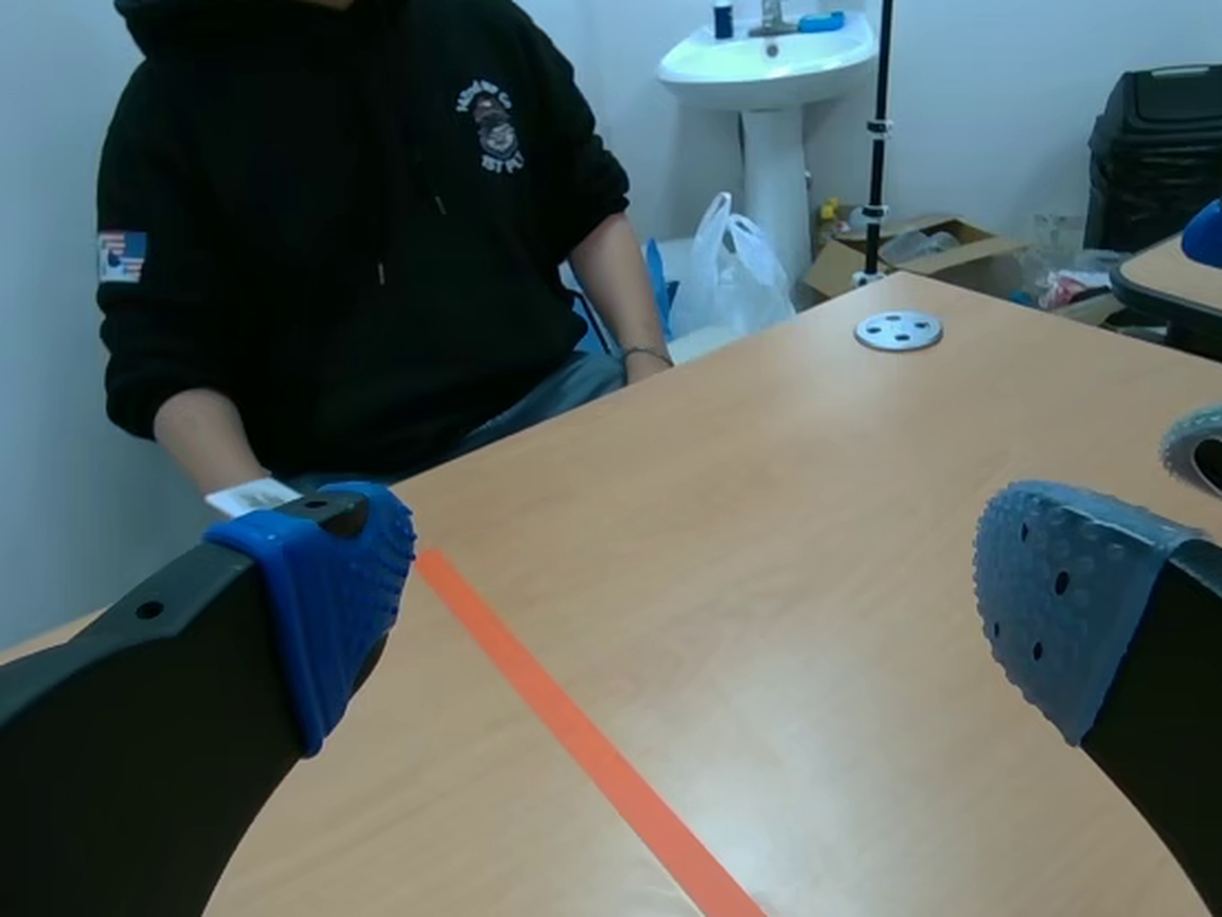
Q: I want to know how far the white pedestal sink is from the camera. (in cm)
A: About 209.0 cm from the camera.
